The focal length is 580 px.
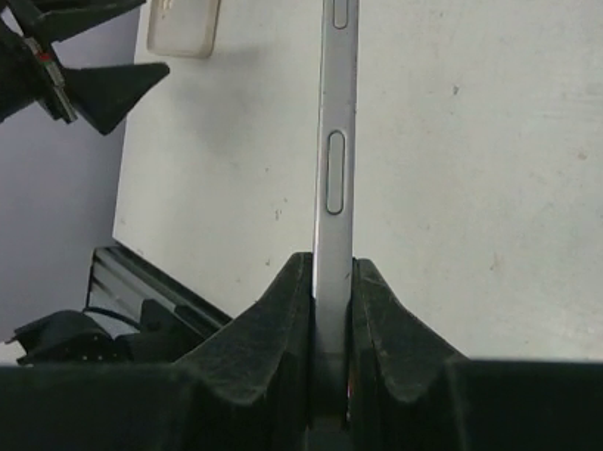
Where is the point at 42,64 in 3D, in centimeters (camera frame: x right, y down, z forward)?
(-19.2, -12.0, 43.7)

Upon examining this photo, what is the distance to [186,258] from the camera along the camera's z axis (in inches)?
24.60

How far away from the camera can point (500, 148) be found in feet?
1.04

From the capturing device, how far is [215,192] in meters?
0.58

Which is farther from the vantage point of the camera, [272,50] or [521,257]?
[272,50]

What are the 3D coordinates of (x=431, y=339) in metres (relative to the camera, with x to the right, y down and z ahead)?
(0.020, 0.018, 0.090)

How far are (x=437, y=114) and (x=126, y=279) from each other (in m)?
0.51

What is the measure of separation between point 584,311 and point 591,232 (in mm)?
40

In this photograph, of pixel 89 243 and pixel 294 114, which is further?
pixel 89 243

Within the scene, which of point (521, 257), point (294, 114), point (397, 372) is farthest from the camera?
point (294, 114)

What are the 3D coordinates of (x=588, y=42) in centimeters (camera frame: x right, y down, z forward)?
(14.4, -9.2, 27.6)

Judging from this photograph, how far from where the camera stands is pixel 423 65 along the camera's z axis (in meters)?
0.36

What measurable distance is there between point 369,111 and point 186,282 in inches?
12.18

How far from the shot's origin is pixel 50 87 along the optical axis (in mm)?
452

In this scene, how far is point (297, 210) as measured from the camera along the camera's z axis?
47.0 centimetres

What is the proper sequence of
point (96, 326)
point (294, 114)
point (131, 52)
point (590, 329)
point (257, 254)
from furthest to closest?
1. point (131, 52)
2. point (96, 326)
3. point (257, 254)
4. point (294, 114)
5. point (590, 329)

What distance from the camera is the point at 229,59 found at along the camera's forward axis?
56.1cm

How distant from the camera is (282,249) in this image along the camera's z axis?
486mm

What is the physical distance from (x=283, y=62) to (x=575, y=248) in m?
0.30

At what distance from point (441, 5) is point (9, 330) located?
0.70 meters

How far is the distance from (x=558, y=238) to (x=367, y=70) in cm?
18.5

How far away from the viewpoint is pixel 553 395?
0.106ft

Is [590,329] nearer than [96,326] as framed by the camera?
Yes
